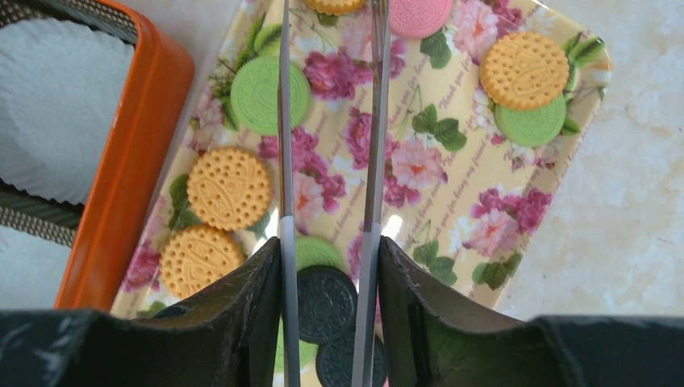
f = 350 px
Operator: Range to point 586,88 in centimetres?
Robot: About 21.3 cm
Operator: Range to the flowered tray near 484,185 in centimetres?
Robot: About 22.4 cm
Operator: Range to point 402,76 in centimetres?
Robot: About 21.0 cm
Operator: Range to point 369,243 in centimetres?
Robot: About 13.1 cm
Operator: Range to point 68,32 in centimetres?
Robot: About 18.1 cm
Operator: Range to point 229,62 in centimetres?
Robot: About 19.3 cm
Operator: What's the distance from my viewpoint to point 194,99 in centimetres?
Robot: About 20.3 cm
